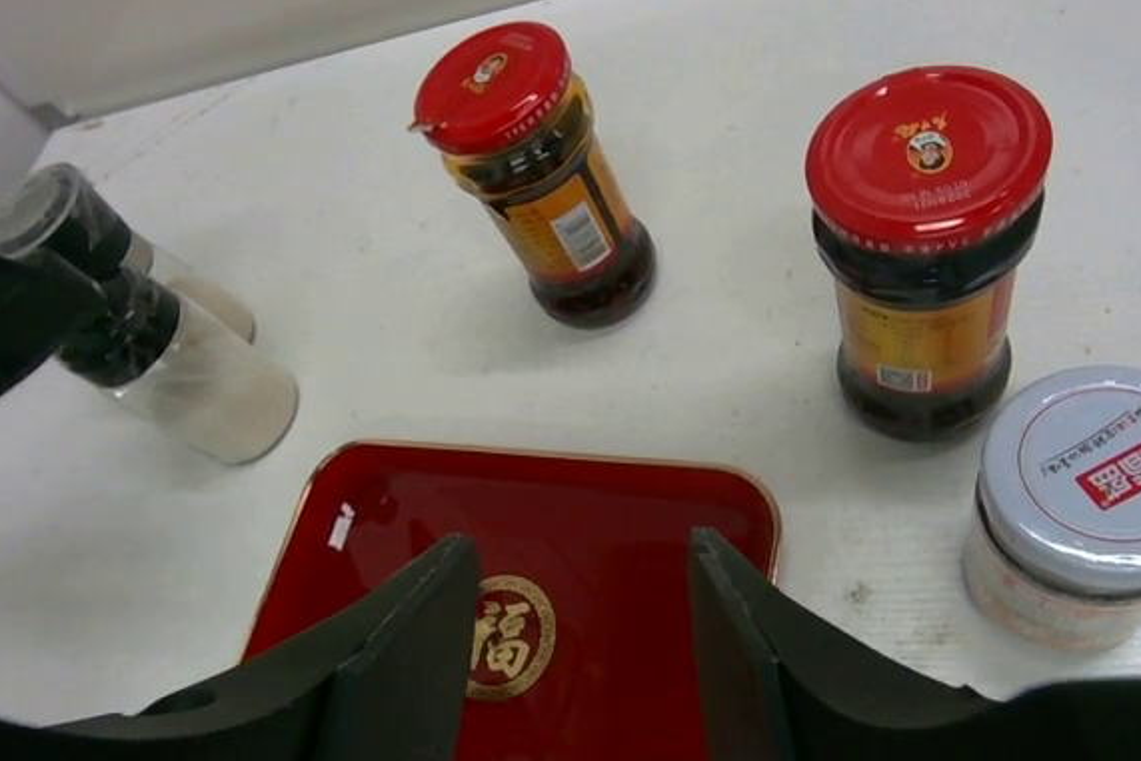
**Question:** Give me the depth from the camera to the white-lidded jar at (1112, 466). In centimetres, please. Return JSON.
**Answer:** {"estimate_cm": 20.4}

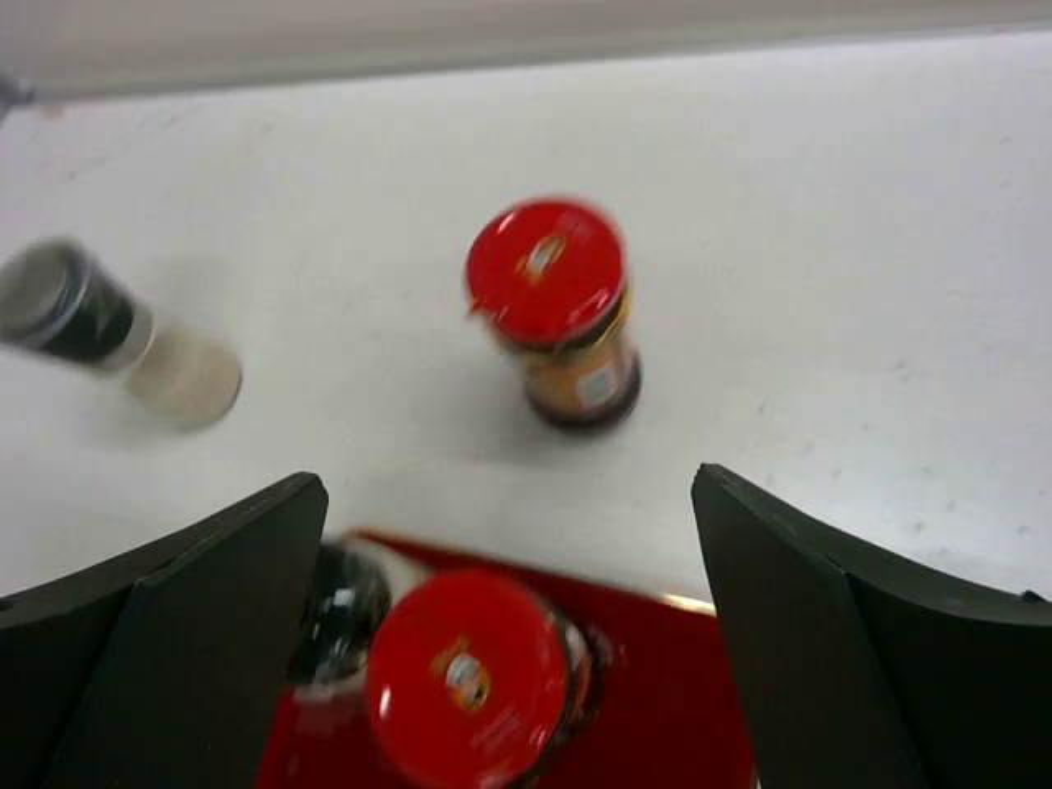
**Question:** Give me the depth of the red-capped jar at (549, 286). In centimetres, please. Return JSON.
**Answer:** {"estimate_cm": 25.3}

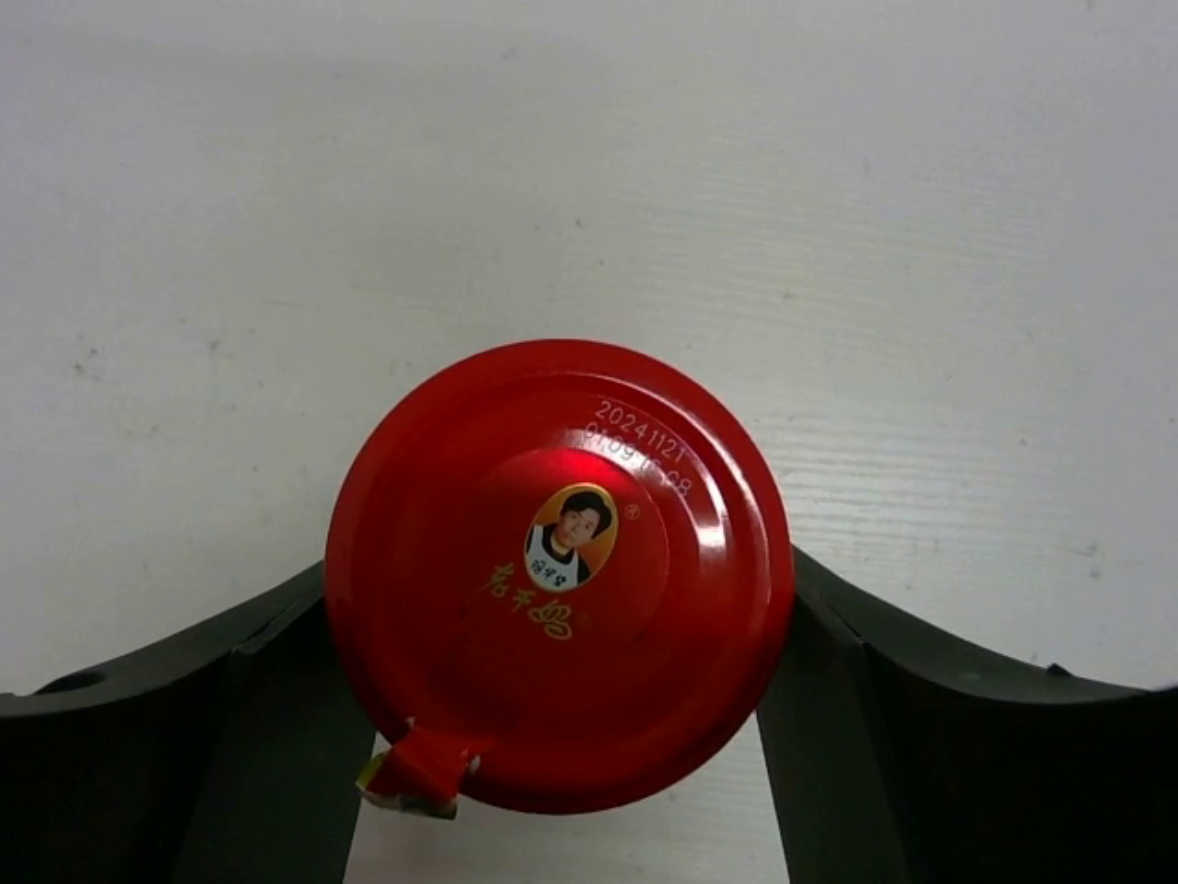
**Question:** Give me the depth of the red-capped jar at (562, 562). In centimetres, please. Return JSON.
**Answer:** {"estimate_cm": 9.7}

